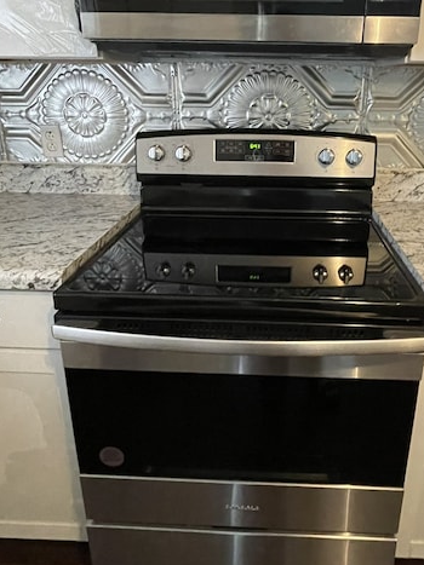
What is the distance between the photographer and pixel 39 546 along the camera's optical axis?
1.64 metres

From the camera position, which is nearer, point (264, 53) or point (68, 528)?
point (264, 53)

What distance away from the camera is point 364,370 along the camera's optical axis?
1029 mm

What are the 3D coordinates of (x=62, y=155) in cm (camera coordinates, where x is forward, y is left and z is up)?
(168, 51, 45)

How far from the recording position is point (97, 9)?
1.10 meters

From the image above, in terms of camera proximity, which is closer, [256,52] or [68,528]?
[256,52]

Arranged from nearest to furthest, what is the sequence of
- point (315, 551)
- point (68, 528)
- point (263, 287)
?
point (263, 287), point (315, 551), point (68, 528)

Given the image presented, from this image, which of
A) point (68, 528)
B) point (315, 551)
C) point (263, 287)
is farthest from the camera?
point (68, 528)

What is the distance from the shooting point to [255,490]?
1.22m

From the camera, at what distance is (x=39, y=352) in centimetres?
125

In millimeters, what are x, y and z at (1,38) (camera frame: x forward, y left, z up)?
(1269, 560, 664)

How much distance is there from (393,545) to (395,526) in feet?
0.21

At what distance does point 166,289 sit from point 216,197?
0.50 meters

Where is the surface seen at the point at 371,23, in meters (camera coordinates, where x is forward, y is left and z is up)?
(1.00, -0.37, 0.61)

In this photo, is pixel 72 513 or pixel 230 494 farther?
pixel 72 513

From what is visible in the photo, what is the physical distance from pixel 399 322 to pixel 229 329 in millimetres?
357

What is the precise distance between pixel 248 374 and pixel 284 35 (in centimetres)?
79

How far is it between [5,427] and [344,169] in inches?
46.2

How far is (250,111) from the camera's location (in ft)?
4.97

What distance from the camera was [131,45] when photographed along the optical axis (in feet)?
4.11

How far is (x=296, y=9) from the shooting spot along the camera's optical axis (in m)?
1.02

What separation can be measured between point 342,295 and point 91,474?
0.76 metres

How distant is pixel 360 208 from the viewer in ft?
4.66
